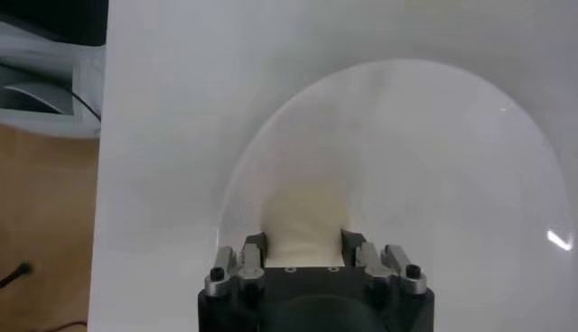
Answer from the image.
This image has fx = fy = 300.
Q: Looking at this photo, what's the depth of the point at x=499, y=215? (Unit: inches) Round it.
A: 11
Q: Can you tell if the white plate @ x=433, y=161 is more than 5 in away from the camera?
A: Yes
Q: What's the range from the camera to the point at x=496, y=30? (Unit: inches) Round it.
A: 11
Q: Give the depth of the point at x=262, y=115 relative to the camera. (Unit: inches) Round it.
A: 10
